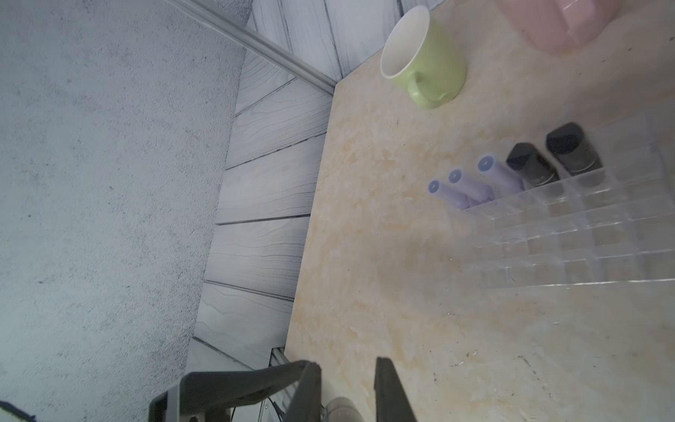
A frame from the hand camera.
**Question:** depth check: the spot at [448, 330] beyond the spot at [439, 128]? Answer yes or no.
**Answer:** No

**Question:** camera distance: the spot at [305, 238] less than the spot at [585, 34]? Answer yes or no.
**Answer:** No

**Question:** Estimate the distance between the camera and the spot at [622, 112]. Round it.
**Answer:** 22 centimetres

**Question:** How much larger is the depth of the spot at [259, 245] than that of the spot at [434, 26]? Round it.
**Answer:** 34 centimetres

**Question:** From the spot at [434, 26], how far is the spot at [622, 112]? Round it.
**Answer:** 20 centimetres

